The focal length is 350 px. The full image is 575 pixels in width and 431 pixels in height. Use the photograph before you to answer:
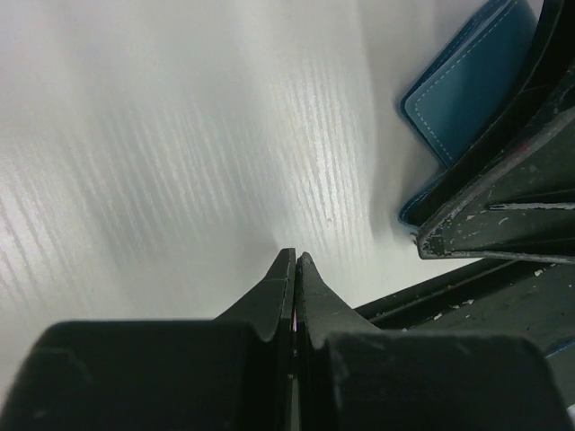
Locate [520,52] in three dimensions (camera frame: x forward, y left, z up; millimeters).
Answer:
(161, -106, 76)

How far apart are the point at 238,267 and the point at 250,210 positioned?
26 mm

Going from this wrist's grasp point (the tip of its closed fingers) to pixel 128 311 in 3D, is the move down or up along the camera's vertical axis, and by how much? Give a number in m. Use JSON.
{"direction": "down", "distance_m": 0.021}

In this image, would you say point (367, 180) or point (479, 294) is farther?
point (479, 294)

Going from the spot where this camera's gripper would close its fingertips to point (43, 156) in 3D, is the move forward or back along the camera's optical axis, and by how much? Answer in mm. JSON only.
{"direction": "back", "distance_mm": 22}

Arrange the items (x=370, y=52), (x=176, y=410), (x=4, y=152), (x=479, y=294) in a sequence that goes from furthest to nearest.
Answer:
(x=479, y=294), (x=370, y=52), (x=4, y=152), (x=176, y=410)

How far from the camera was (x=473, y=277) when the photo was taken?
0.209 meters

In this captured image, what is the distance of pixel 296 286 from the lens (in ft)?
0.342

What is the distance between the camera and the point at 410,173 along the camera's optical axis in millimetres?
177

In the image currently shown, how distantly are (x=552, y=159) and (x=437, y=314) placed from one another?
0.360 ft

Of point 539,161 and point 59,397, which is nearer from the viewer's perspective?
point 59,397

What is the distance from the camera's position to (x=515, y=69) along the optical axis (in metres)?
0.163

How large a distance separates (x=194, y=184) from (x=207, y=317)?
0.061 m

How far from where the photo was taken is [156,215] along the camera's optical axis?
0.471ft

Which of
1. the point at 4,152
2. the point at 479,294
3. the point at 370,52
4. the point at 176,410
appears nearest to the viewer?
the point at 176,410

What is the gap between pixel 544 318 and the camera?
229 millimetres

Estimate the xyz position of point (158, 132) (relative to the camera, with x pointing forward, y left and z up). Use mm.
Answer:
(137, 52, 33)

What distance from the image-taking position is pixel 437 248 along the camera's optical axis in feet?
0.503

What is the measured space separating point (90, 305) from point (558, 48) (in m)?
0.212

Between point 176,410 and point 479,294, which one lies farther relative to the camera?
point 479,294

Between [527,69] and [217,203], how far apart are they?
0.476 ft

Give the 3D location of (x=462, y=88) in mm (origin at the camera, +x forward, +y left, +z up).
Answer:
(160, -78, 59)

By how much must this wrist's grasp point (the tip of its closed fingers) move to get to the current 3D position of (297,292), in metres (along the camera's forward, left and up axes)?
(-0.050, -0.001, -0.002)

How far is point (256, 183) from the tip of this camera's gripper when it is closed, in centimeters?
3.7

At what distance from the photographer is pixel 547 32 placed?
0.458 ft

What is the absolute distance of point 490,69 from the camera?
16.0cm
